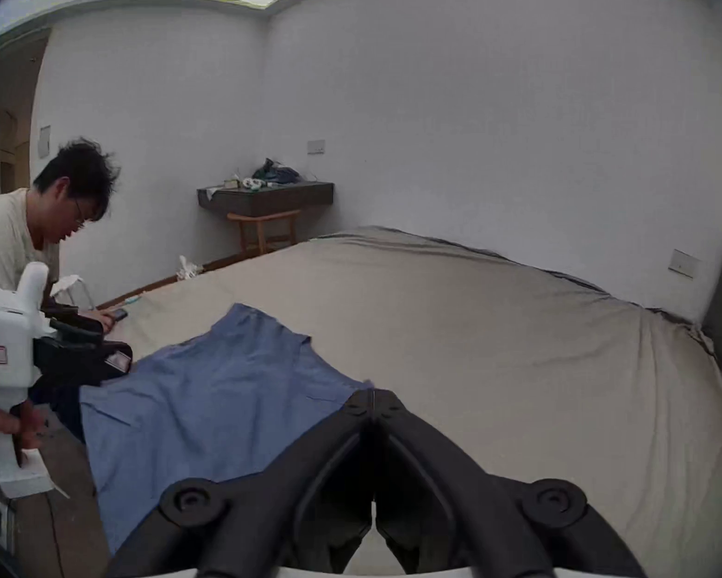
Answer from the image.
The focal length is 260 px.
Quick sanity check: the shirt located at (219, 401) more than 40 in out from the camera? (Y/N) N
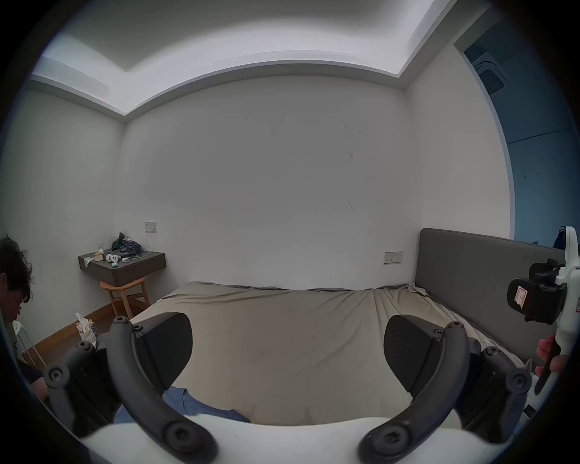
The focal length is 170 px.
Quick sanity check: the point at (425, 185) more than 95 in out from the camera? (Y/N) N
